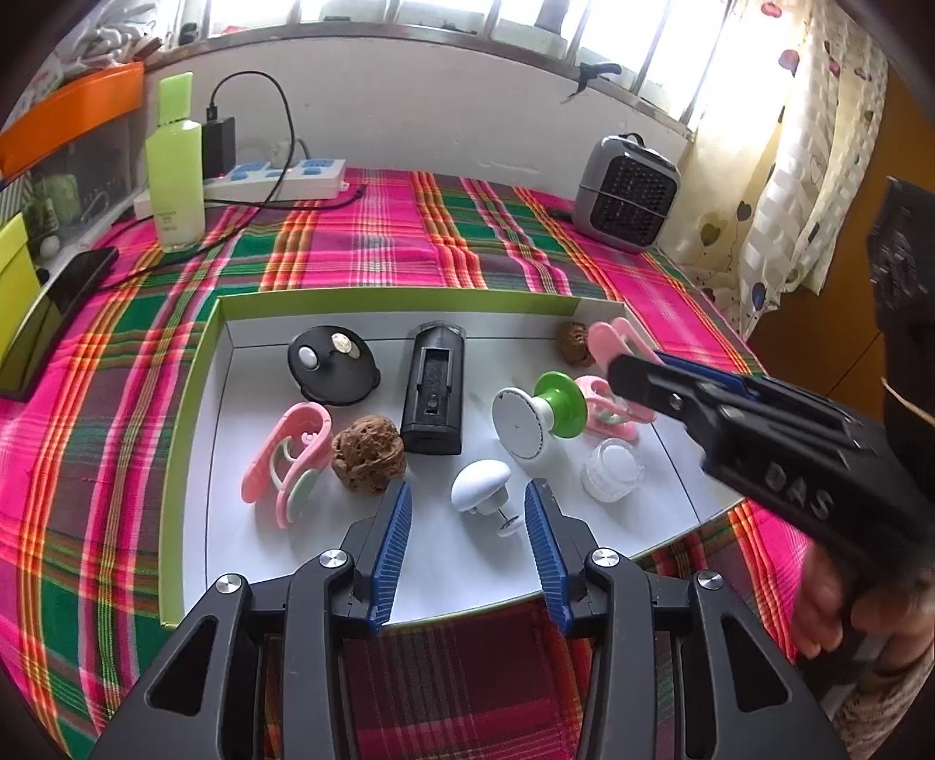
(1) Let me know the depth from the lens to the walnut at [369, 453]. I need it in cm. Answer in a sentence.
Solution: The walnut at [369, 453] appears at a camera distance of 12.3 cm.
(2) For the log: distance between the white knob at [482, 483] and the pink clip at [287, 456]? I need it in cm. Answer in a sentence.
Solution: As the crow flies, the white knob at [482, 483] to the pink clip at [287, 456] is 7.4 cm.
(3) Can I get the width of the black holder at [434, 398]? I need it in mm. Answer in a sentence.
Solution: To fit around the black holder at [434, 398], the fingers should spread 24 mm.
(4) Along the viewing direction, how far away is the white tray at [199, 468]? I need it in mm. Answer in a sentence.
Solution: Relative to the camera, the white tray at [199, 468] sits at a depth of 111 mm.
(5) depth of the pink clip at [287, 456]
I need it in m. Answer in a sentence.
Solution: The distance from the camera to the pink clip at [287, 456] is 0.123 m.
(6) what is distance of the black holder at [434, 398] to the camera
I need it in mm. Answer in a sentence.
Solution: The depth of the black holder at [434, 398] is 150 mm.
